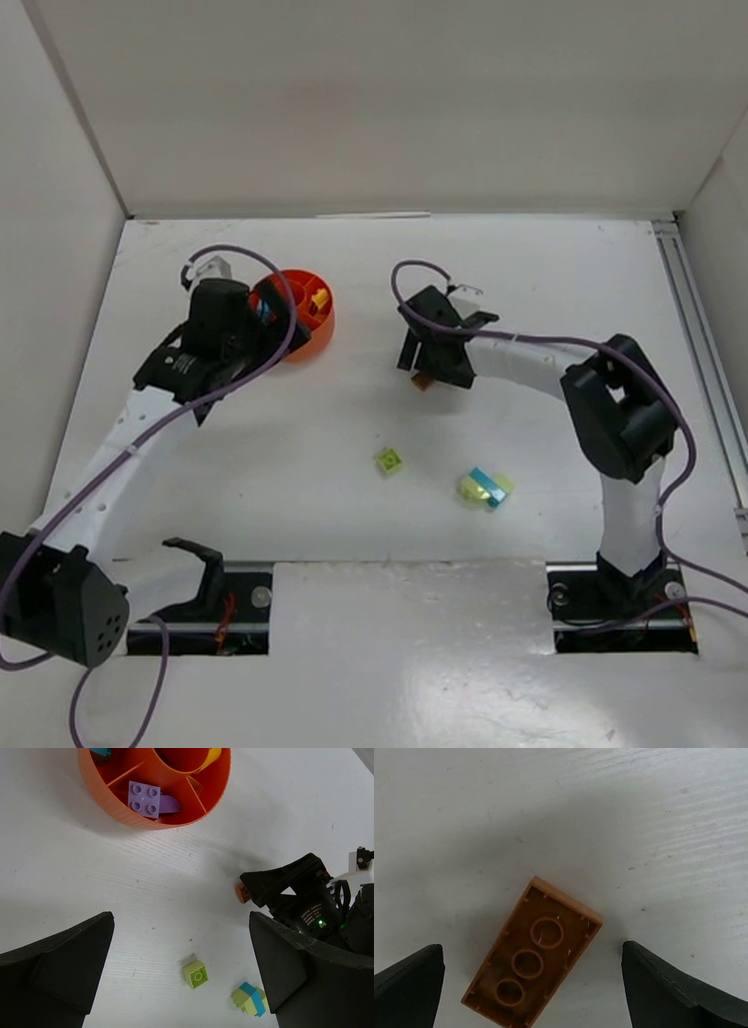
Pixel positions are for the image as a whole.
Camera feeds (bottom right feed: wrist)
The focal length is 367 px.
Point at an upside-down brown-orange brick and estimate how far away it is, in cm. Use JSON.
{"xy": [532, 956], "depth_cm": 14.9}
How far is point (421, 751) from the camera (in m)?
0.143
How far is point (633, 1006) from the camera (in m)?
0.130
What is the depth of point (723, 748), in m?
0.128
